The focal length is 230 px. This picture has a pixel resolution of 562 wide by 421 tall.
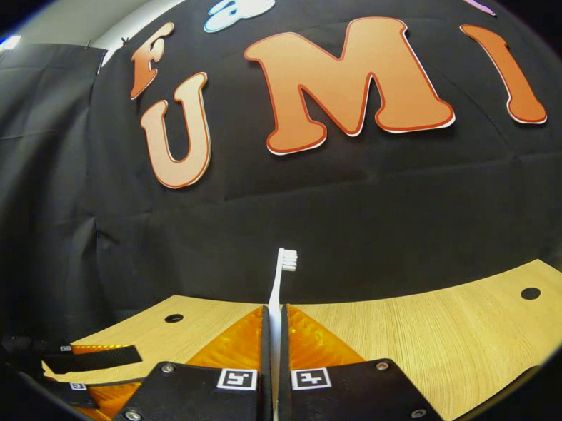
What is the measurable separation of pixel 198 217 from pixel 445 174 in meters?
0.54

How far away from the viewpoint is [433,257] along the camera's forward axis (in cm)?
34.7

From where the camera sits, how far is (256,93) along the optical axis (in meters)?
0.41

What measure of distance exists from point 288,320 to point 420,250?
13.41 inches

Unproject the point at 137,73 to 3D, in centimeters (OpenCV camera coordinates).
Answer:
(-52.2, -57.3, 56.7)

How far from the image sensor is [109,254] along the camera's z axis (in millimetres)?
628

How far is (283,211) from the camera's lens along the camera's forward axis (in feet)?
1.46

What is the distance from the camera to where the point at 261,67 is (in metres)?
0.39

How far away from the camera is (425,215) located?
0.34 meters

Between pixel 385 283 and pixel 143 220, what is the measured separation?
2.298 ft

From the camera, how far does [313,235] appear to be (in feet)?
1.41

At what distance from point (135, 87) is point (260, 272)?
2.677ft

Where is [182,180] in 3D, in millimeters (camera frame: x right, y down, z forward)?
(-248, -87, 535)

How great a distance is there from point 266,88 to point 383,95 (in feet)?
0.75

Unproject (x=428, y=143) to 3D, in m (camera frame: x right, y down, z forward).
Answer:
(0.248, -0.127, 0.310)

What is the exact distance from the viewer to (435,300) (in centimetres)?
34.0

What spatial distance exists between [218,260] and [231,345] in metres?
0.47

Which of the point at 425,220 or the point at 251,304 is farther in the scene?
the point at 251,304

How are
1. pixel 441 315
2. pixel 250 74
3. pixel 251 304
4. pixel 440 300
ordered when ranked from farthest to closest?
pixel 251 304
pixel 250 74
pixel 440 300
pixel 441 315

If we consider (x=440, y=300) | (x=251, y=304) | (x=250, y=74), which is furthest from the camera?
(x=251, y=304)

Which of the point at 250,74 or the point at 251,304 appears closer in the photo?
the point at 250,74

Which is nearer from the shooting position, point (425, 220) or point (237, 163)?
point (425, 220)

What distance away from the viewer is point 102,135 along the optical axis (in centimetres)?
62.5
